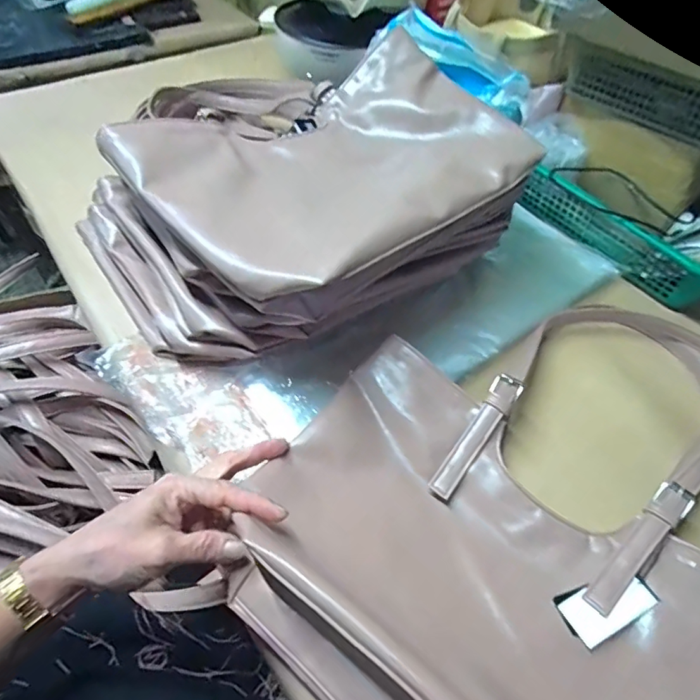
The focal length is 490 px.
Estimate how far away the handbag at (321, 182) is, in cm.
49.3
